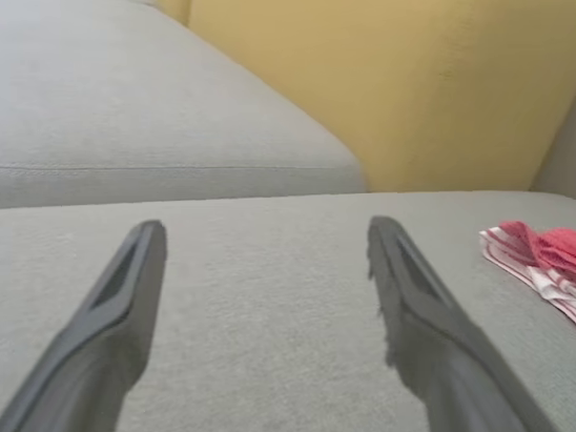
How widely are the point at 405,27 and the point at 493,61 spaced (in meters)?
0.13

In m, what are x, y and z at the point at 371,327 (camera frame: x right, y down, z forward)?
(0.051, 0.068, 0.322)

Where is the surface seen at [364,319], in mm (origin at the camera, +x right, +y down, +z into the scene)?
(48, 64, 328)

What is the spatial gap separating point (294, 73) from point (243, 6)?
33.9 centimetres

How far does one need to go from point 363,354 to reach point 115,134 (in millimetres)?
410

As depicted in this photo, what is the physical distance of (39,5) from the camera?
41.70 inches

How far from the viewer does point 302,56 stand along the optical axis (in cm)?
97.4

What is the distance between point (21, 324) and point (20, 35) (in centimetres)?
73.4

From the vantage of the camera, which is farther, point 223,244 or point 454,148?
point 454,148

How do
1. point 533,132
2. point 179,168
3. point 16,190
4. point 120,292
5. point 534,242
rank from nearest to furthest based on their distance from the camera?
point 120,292 < point 534,242 < point 16,190 < point 179,168 < point 533,132

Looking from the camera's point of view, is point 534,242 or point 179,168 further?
point 179,168

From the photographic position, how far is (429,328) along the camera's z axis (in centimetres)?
7.9

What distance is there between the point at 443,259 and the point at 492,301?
0.179 ft

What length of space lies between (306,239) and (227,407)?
183 millimetres

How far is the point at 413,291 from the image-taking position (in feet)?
0.28

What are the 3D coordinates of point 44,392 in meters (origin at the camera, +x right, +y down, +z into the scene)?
(-0.031, 0.022, 0.065)

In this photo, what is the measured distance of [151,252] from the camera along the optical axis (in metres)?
0.09

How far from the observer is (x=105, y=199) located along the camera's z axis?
546mm

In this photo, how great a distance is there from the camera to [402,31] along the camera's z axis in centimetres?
74.1

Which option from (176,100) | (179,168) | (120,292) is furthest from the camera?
(176,100)

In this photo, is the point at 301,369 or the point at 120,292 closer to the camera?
the point at 120,292

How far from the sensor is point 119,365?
0.250ft

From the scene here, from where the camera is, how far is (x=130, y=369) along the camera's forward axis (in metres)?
0.08
